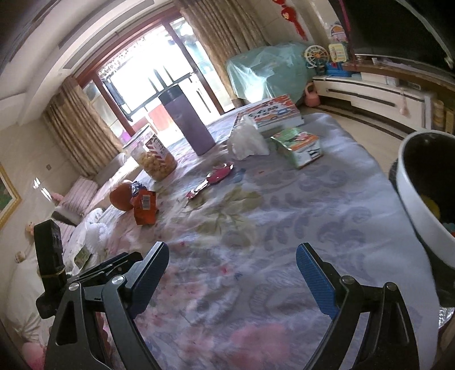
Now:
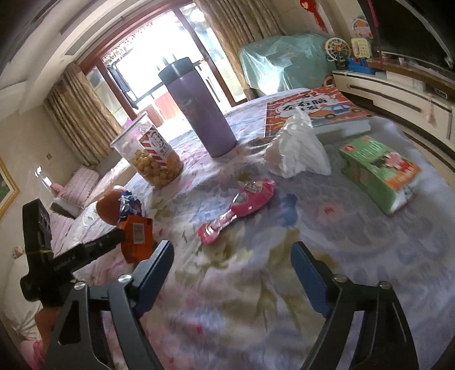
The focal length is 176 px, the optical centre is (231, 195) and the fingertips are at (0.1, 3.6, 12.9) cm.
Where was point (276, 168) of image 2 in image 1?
[234, 154]
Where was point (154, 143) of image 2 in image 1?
[156, 146]
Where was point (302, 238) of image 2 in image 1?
[243, 186]
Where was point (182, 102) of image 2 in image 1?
[175, 116]
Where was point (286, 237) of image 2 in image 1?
[234, 187]
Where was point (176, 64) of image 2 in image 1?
[170, 90]
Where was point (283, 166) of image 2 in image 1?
[233, 150]
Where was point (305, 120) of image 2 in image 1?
[249, 122]
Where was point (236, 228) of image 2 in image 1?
[208, 189]
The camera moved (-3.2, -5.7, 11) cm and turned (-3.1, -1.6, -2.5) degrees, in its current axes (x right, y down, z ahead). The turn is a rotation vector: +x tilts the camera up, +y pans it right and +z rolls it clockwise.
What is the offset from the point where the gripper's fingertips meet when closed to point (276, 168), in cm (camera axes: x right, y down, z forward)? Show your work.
Match in image 1: (234, 154)
Lens distortion: small
With the camera's turn undone = (234, 154) rotated by (3.1, 1.6, 2.5) degrees = (241, 144)
Parallax in x = 241 - 276 = -35 px
Pixels from centre = 241 - 231 = 10 px
Depth = (focal length · move right - pixels from centre · move ahead) / parallax = (176 · (-3.2) - 10 · 11) / (-35) = (-563.2 - 110) / (-35) = -673.2 / (-35) = 19.2 cm
Right of the camera ≈ 5.1 cm
Down from the camera ≈ -3.0 cm
Offset = (right, down, depth) - fingertips = (5.1, -3.0, 19.2) - (0.1, 3.6, 12.9) = (5.0, -6.6, 6.3) cm
Between the fingers? no
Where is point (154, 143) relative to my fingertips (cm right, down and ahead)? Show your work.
Match in image 1: (156, 146)
Lens distortion: too large to triangulate
Depth ≈ 28.5 cm
Right of the camera ≈ -13.8 cm
Down from the camera ≈ -9.4 cm
Offset = (right, down, depth) - fingertips = (-13.8, -9.4, 28.5) - (0.1, 3.6, 12.9) = (-13.9, -13.0, 15.6) cm
Between the fingers? no
